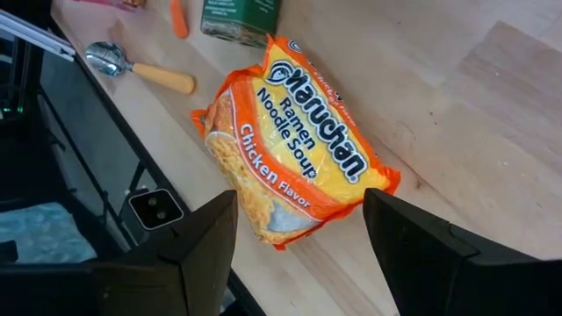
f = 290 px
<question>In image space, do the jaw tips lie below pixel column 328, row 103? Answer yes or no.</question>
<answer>Yes.</answer>
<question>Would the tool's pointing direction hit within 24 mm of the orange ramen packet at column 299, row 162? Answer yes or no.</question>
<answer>Yes.</answer>
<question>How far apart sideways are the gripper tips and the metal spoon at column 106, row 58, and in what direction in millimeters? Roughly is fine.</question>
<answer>Probably 222 mm left.</answer>
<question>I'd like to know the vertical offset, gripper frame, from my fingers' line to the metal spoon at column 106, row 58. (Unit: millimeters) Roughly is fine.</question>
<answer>Jog 46 mm up.</answer>
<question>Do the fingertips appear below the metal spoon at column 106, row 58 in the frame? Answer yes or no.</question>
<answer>Yes.</answer>
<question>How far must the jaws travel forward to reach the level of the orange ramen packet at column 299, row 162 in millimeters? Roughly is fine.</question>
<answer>Estimated 74 mm.</answer>
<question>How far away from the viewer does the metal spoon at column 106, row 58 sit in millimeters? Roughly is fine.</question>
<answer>Its depth is about 346 mm.</answer>
